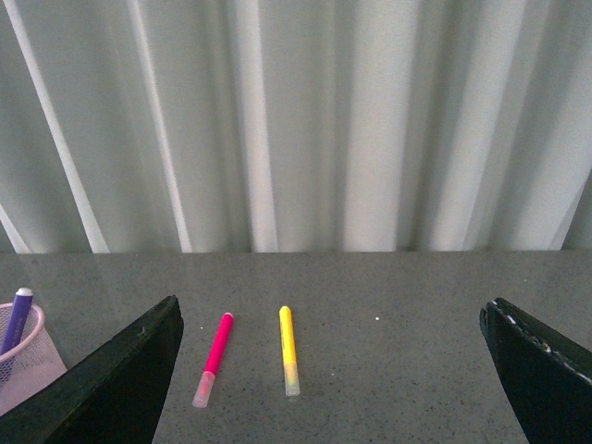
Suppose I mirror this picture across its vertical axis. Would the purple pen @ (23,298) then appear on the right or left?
right
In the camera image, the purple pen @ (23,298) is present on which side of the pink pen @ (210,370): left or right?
left
